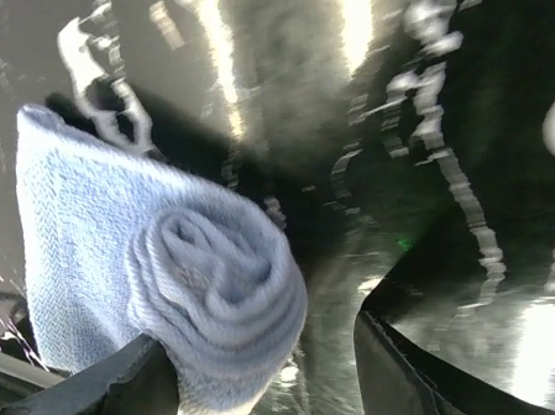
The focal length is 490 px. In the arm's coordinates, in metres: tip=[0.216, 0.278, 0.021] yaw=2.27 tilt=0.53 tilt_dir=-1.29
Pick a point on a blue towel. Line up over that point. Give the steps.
Blue towel: at (141, 247)
Spot straight below the gripper: (271, 322)
Gap right in the image: about -0.028 m
Gap up in the image: about 0.032 m
Image right, in the arm's axes = (cos(yaw), sin(yaw)) = (cos(2.27), sin(2.27)) = (-0.644, 0.765)
Image up, in the arm's axes = (-sin(yaw), cos(yaw)) = (-0.765, -0.644)
Move = gap right * image right + gap up * image up = -0.028 * (-0.644, 0.765) + 0.032 * (-0.765, -0.644) = (-0.006, -0.042) m
Target = tip + move = (0.216, 0.278) + (-0.006, -0.042) = (0.210, 0.236) m
Distance to move = sqrt((-0.006)^2 + (-0.042)^2) = 0.042 m
Lined up before the move (within 0.02 m)? 0.042 >= 0.02, so no
